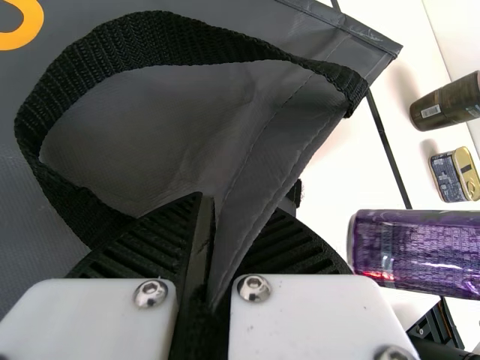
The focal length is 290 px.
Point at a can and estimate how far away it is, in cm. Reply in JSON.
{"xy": [454, 170], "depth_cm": 51.8}
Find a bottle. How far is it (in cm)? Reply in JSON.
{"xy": [454, 104], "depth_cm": 48.8}
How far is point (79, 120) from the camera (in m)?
0.219
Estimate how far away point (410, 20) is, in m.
0.620
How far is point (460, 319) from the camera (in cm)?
51.5
